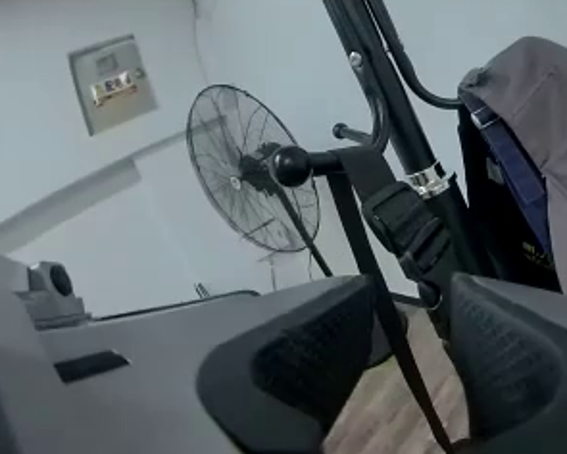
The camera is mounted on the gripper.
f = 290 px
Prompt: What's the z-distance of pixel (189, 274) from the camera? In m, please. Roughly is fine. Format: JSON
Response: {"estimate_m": 2.4}

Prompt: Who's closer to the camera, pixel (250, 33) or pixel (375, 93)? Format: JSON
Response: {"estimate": "pixel (375, 93)"}

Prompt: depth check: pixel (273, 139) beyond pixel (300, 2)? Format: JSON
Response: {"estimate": true}

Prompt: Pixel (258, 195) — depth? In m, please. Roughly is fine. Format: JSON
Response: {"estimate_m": 1.5}

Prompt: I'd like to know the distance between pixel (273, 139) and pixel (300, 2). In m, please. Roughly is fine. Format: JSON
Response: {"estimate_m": 0.6}

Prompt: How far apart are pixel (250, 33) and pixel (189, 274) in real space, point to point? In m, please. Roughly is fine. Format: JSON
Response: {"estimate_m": 1.7}

